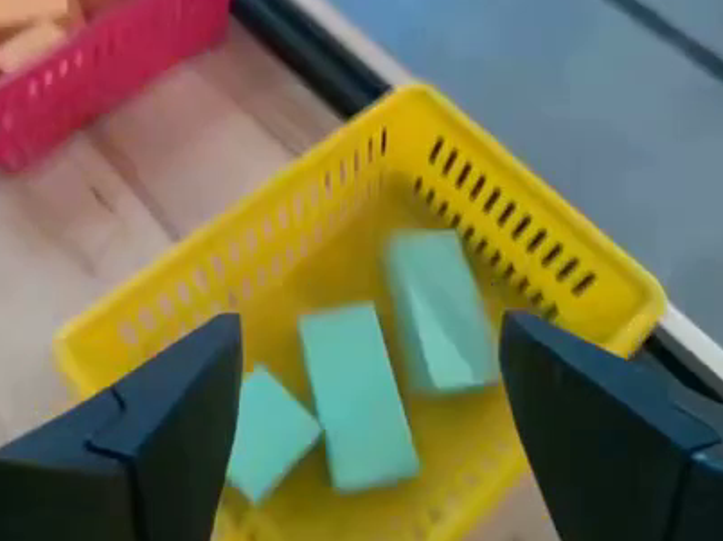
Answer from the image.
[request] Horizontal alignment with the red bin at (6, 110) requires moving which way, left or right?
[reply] Left.
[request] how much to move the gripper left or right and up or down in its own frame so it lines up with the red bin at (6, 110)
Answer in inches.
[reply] Left: 5.4 inches / up: 0.9 inches.
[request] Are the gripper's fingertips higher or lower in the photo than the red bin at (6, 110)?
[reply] Lower.
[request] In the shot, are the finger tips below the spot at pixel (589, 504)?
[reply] No.
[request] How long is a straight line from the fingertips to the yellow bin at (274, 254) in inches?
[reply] 4.6 inches.
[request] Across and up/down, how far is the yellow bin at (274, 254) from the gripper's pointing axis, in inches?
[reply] Left: 1.1 inches / down: 1.1 inches.
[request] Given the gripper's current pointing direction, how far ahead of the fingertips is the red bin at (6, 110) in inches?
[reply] 5.4 inches.
